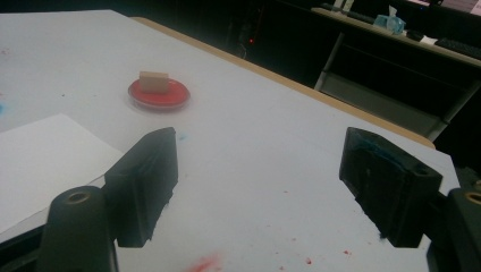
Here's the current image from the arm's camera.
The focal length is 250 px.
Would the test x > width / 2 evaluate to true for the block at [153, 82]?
no
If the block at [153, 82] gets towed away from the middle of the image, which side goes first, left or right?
left
